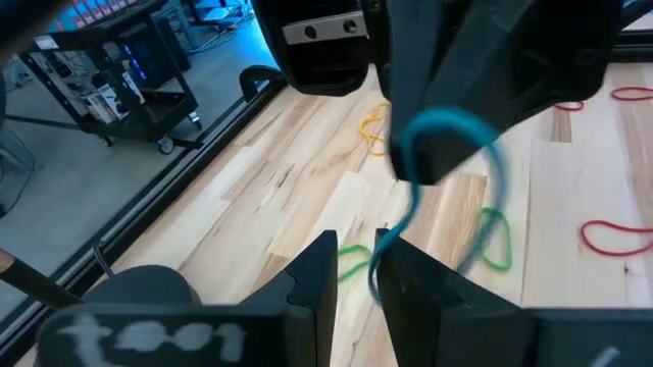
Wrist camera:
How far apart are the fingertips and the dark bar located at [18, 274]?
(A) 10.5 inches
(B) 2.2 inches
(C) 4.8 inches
A
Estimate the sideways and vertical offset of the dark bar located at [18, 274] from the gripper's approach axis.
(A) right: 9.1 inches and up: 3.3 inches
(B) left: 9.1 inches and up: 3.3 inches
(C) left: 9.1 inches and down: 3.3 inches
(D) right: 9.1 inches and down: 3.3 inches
C
